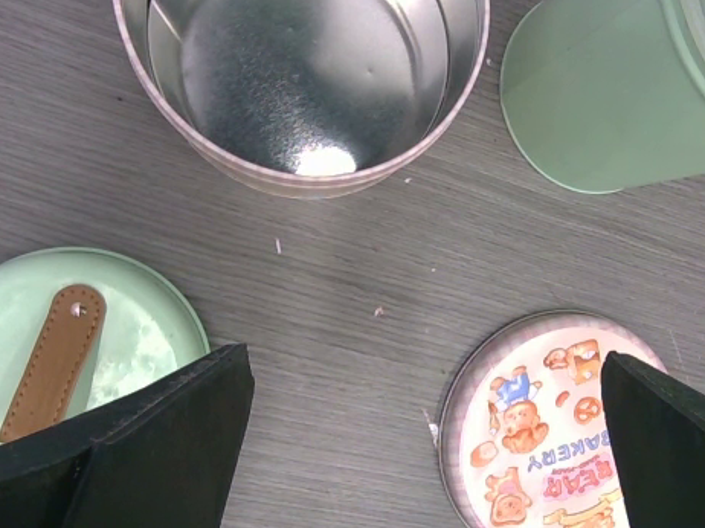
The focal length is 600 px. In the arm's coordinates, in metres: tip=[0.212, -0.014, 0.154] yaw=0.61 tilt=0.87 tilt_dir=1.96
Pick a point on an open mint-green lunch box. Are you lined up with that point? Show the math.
Open mint-green lunch box: at (632, 92)
Spot straight below the gripper: (351, 316)
Offset right in the image ≈ 0.080 m
Offset up in the image ≈ 0.083 m
Image right, in the arm's axes = (cos(yaw), sin(yaw)) = (cos(0.61), sin(0.61)) = (0.820, 0.573)
Image up, in the arm's axes = (-sin(yaw), cos(yaw)) = (-0.573, 0.820)
Move = offset right · image right + offset up · image up = 0.080 · (0.820, 0.573) + 0.083 · (-0.573, 0.820) = (0.018, 0.114) m
New position = tip + move = (0.212, -0.014) + (0.018, 0.114) = (0.230, 0.100) m
Length of the move = √(0.018² + 0.114²) = 0.115 m
Lined up (within 0.02 m)? 0.115 ≥ 0.02, so no
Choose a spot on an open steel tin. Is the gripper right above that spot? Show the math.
Open steel tin: at (304, 46)
Spot straight below the gripper: (351, 316)
Offset right in the image ≈ -0.024 m
Offset up in the image ≈ 0.125 m
Image right, in the arm's axes = (cos(yaw), sin(yaw)) = (cos(0.61), sin(0.61)) = (0.820, 0.573)
Image up, in the arm's axes = (-sin(yaw), cos(yaw)) = (-0.573, 0.820)
Move = offset right · image right + offset up · image up = -0.024 · (0.820, 0.573) + 0.125 · (-0.573, 0.820) = (-0.091, 0.089) m
New position = tip + move = (0.212, -0.014) + (-0.091, 0.089) = (0.121, 0.075) m
Length of the move = √((-0.091)² + 0.089²) = 0.127 m
Lined up (within 0.02 m)? 0.127 ≥ 0.02, so no
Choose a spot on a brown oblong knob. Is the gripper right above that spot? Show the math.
Brown oblong knob: at (55, 360)
Spot straight below the gripper: (351, 316)
Offset right in the image ≈ -0.119 m
Offset up in the image ≈ -0.015 m
Image right, in the arm's axes = (cos(yaw), sin(yaw)) = (cos(0.61), sin(0.61)) = (0.820, 0.573)
Image up, in the arm's axes = (-sin(yaw), cos(yaw)) = (-0.573, 0.820)
Move = offset right · image right + offset up · image up = -0.119 · (0.820, 0.573) + (-0.015) · (-0.573, 0.820) = (-0.089, -0.080) m
New position = tip + move = (0.212, -0.014) + (-0.089, -0.080) = (0.123, -0.094) m
Length of the move = √((-0.089)² + (-0.080)²) = 0.120 m
Lined up (within 0.02 m)? 0.120 ≥ 0.02, so no
